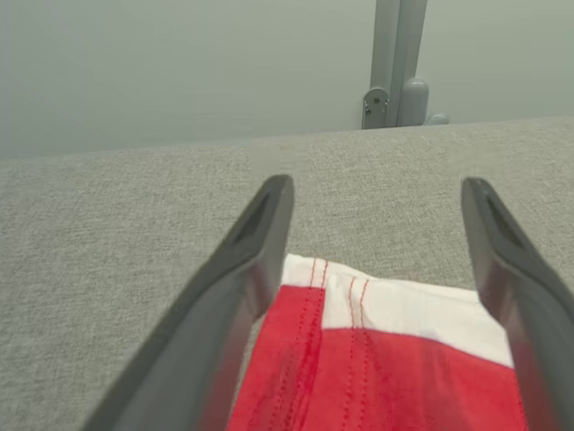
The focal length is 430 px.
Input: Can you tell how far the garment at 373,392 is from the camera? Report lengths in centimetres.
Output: Around 13.9 cm.
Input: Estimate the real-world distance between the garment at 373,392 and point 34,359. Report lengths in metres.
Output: Around 0.118 m.
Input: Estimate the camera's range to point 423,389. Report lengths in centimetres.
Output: Around 13.4 cm.
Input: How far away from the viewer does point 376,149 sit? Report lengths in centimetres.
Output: Around 26.6 cm.
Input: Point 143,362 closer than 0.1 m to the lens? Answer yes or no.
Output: Yes.
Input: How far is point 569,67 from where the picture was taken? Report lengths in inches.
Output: Around 22.7 in.
